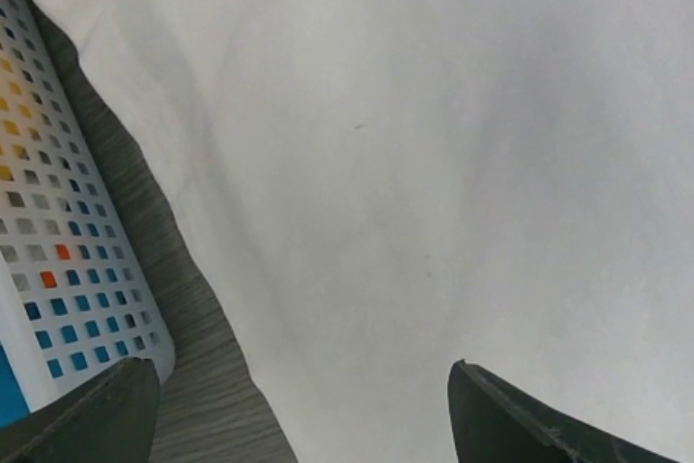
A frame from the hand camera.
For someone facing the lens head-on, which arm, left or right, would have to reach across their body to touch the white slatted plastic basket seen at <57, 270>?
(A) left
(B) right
A
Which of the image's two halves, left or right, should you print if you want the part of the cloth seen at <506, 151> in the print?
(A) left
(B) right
B
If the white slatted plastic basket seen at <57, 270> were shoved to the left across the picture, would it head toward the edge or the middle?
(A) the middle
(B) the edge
B
